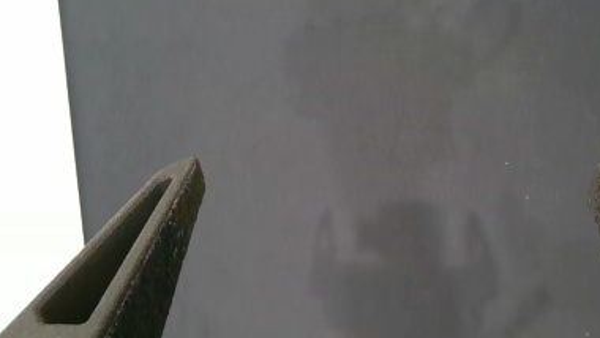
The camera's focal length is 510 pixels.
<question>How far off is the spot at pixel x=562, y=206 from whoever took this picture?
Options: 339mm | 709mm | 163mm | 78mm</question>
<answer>339mm</answer>
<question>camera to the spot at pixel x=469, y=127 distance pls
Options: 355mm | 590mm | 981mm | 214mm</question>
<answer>355mm</answer>
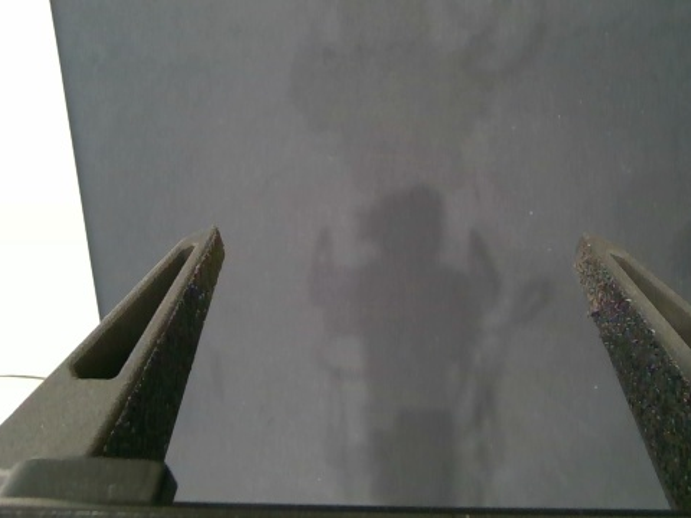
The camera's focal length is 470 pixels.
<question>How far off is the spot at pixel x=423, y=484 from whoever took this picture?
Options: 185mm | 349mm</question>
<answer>349mm</answer>
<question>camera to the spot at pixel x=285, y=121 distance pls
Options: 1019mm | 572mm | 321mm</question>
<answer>321mm</answer>
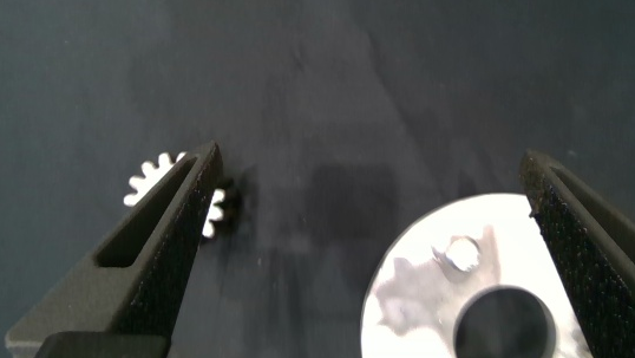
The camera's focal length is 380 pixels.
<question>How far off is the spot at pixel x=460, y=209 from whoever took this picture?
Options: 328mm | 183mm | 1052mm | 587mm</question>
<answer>183mm</answer>
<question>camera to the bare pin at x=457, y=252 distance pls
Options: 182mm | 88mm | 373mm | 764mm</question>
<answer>182mm</answer>
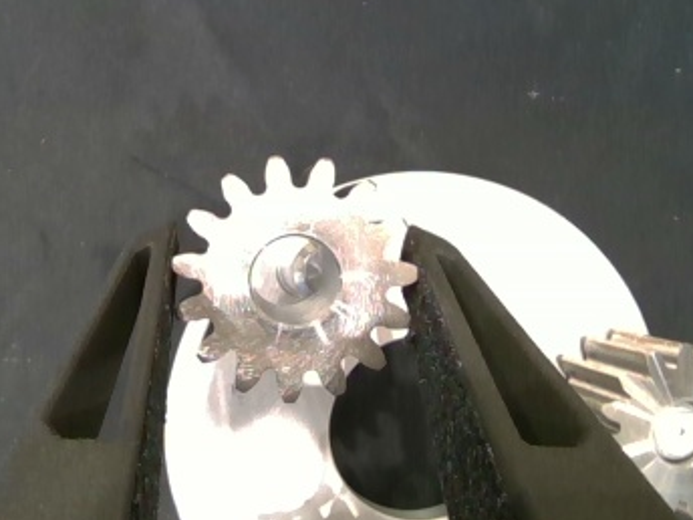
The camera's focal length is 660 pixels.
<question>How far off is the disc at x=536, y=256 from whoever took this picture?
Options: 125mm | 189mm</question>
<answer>189mm</answer>
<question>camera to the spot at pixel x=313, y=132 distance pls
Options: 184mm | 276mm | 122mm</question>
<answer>184mm</answer>
